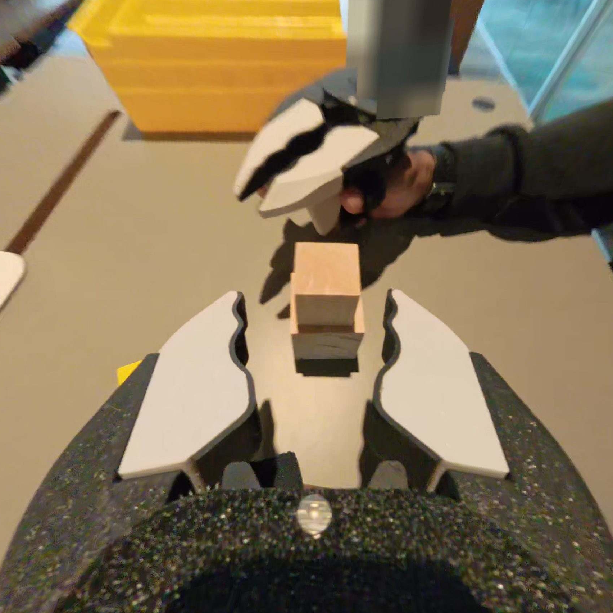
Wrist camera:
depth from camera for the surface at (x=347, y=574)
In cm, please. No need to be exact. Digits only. 4
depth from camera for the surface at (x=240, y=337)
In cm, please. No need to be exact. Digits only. 10
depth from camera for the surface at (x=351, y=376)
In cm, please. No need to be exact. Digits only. 23
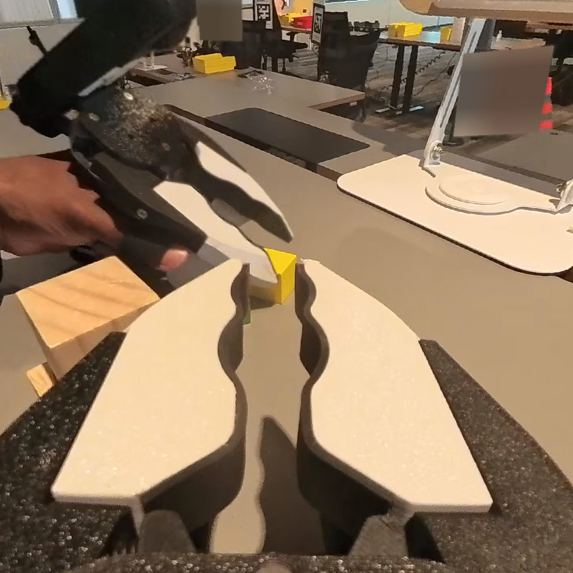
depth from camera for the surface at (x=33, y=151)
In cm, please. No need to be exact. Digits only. 54
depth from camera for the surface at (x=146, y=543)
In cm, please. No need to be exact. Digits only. 5
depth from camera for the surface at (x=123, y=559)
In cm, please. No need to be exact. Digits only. 5
